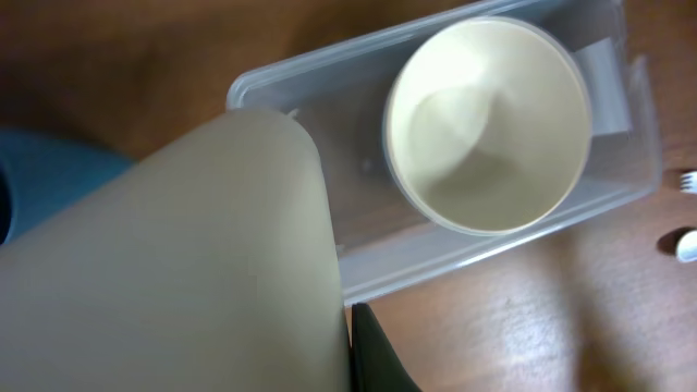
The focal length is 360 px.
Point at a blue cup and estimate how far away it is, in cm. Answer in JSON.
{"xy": [54, 169], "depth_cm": 21.2}
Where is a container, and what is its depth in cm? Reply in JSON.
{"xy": [328, 86], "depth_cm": 34.9}
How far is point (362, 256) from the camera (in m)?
0.369
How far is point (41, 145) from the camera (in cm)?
21.7
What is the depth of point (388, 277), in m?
0.282
